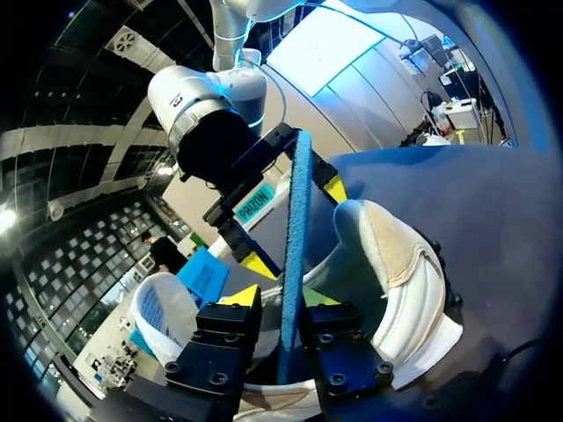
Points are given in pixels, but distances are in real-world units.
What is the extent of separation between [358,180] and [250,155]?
322 mm

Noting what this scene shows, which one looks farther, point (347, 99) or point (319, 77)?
point (347, 99)

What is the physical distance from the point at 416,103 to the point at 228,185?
2.758 m

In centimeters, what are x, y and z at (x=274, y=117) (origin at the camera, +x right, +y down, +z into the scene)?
(-6.8, -108.2, 185.1)

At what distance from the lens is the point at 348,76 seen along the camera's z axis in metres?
1.607

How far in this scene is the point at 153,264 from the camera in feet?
8.354

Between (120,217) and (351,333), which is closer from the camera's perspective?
(351,333)

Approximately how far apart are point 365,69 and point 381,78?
9.14 inches

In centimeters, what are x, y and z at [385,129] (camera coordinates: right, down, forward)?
(127.4, -103.6, 181.1)

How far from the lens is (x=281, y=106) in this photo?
1.790 meters

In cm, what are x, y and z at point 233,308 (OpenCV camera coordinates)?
(-2.3, 4.6, 8.2)

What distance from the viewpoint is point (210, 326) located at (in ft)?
0.233

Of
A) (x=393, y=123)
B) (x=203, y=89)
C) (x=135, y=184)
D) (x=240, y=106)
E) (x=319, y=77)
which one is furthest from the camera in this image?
(x=135, y=184)

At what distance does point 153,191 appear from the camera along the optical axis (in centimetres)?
647.3

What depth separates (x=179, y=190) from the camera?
2.361 meters

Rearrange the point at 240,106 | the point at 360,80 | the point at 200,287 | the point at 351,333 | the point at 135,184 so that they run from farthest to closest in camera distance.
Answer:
the point at 135,184 > the point at 360,80 > the point at 200,287 > the point at 240,106 > the point at 351,333

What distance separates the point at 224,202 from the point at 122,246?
7623 millimetres

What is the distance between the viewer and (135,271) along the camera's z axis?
7.673ft

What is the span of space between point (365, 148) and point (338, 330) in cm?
221.2

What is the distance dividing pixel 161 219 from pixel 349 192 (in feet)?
25.742

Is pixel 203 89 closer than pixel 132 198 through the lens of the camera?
Yes

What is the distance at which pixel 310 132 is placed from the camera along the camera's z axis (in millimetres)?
1858

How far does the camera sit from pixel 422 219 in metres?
0.174
